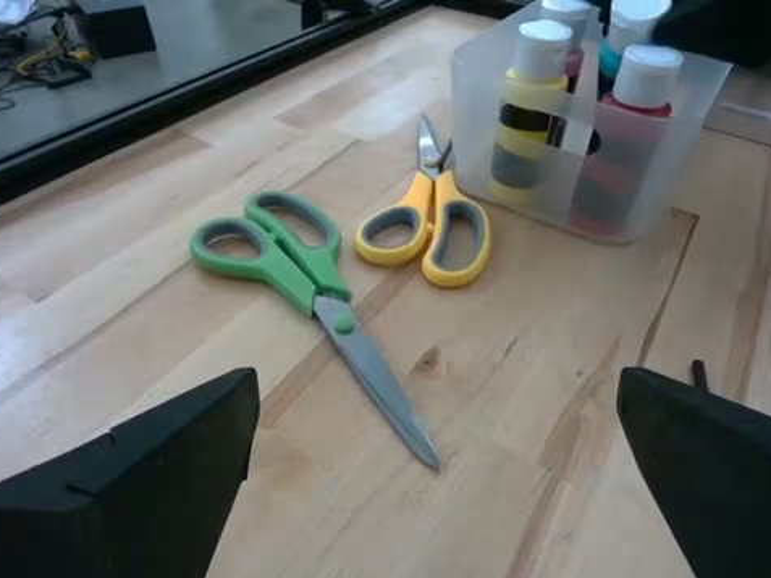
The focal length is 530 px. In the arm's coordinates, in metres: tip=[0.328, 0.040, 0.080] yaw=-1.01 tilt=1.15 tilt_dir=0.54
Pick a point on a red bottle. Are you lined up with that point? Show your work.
Red bottle: at (642, 118)
Spot straight below the gripper: (412, 565)
Offset right in the image ≈ 0.111 m
Offset up in the image ≈ 0.177 m
Image right, in the arm's axes = (cos(yaw), sin(yaw)) = (cos(-1.01), sin(-1.01)) = (0.532, -0.847)
Image up, in the arm's axes = (-sin(yaw), cos(yaw)) = (0.847, 0.532)
Move = offset right * image right + offset up * image up = 0.111 * (0.532, -0.847) + 0.177 * (0.847, 0.532) = (0.209, 0.000) m
Goal = tip + move = (0.328, 0.040) + (0.209, 0.000) = (0.537, 0.040) m
Distance to move = sqrt(0.209^2 + 0.000^2) = 0.209 m
Lined up (within 0.02 m)? 0.209 >= 0.02, so no
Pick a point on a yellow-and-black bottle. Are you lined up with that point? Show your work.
Yellow-and-black bottle: at (534, 99)
Spot straight below the gripper: (412, 565)
Offset right in the image ≈ 0.064 m
Offset up in the image ≈ 0.208 m
Image right, in the arm's axes = (cos(yaw), sin(yaw)) = (cos(-1.01), sin(-1.01)) = (0.532, -0.847)
Image up, in the arm's axes = (-sin(yaw), cos(yaw)) = (0.847, 0.532)
Move = offset right * image right + offset up * image up = 0.064 * (0.532, -0.847) + 0.208 * (0.847, 0.532) = (0.210, 0.056) m
Goal = tip + move = (0.328, 0.040) + (0.210, 0.056) = (0.538, 0.096) m
Distance to move = sqrt(0.210^2 + 0.056^2) = 0.217 m
Lined up (within 0.02 m)? 0.217 >= 0.02, so no
